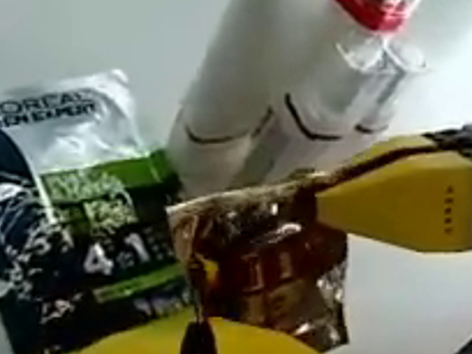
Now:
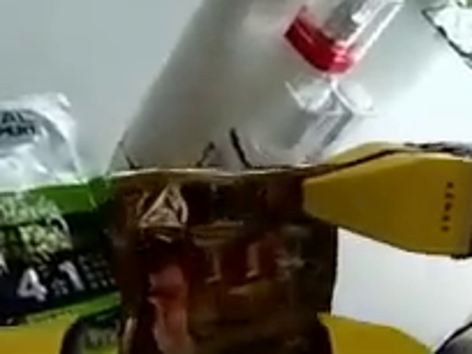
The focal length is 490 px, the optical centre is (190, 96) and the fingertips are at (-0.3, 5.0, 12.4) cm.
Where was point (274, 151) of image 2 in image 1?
[329, 115]
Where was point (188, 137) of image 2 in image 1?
[244, 105]
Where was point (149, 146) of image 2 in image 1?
[207, 117]
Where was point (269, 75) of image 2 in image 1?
[319, 38]
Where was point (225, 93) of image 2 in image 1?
[277, 59]
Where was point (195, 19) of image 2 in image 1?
out of view
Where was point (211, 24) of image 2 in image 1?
out of view
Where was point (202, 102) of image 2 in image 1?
[255, 70]
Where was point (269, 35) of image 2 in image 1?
out of view
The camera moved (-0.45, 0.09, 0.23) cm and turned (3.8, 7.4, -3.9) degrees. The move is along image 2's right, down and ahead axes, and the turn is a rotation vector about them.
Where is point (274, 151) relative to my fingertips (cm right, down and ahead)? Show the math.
Match in image 1: (329, 115)
Lens distortion: too large to triangulate
Estimated depth: about 20.7 cm
Right of the camera = (x - centre x) * depth / focal length = (274 - 190) * 20.7 / 490 = 3.5 cm
Down from the camera = (y - centre y) * depth / focal length = (151 - 96) * 20.7 / 490 = 2.3 cm
From the fingertips = (right, down, depth) - fingertips = (3.5, 2.3, 20.7) - (-0.3, 5.0, 12.4) = (3.8, -2.7, 8.3) cm
If I closed now, would that point be between the fingertips? no
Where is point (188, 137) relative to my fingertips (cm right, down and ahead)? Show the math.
Match in image 1: (244, 105)
Lens distortion: small
With the camera's turn undone = (244, 105) rotated by (-3.8, -7.4, 3.9) degrees = (179, 139)
Disparity in x = 179 - 188 = -9 px, too small to triangulate
Estimated depth: about 22.9 cm
Right of the camera = (x - centre x) * depth / focal length = (188 - 190) * 22.9 / 490 = -0.1 cm
Down from the camera = (y - centre y) * depth / focal length = (137 - 96) * 22.9 / 490 = 1.9 cm
From the fingertips = (right, down, depth) - fingertips = (-0.1, 1.9, 22.9) - (-0.3, 5.0, 12.4) = (0.2, -3.1, 10.5) cm
If I closed now, would that point be between the fingertips? no
